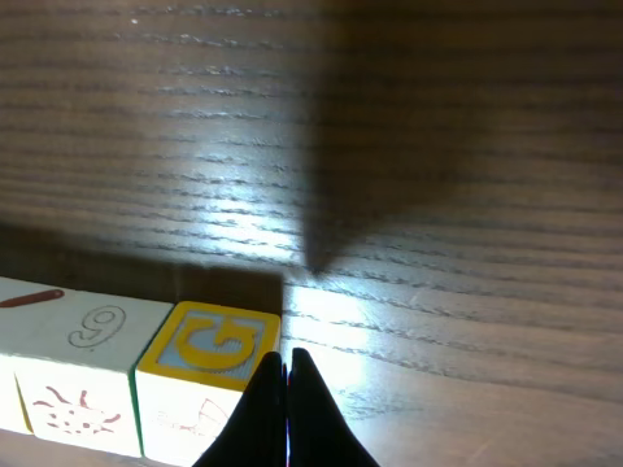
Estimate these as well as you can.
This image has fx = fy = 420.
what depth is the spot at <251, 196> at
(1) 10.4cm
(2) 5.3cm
(1)
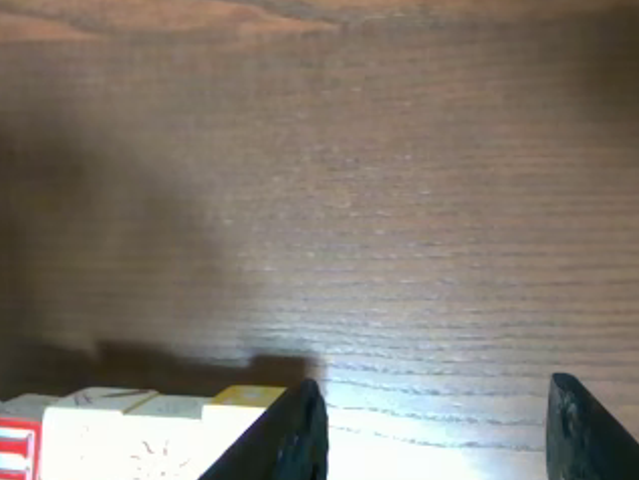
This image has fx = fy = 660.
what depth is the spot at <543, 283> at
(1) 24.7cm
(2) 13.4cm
(1)
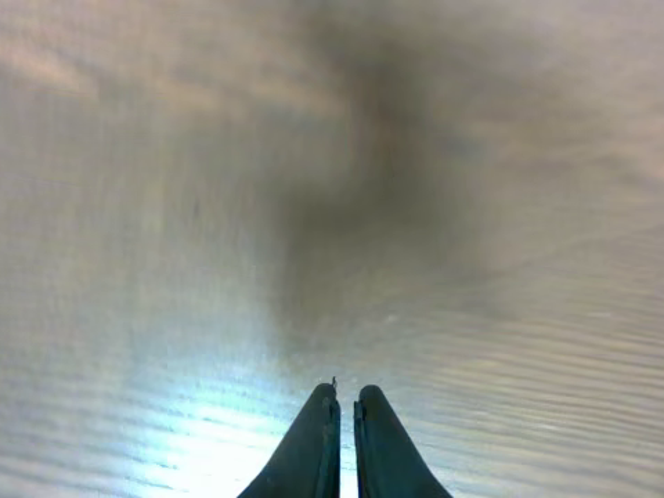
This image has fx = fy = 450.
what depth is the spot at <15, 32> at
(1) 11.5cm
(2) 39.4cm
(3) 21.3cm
(3)
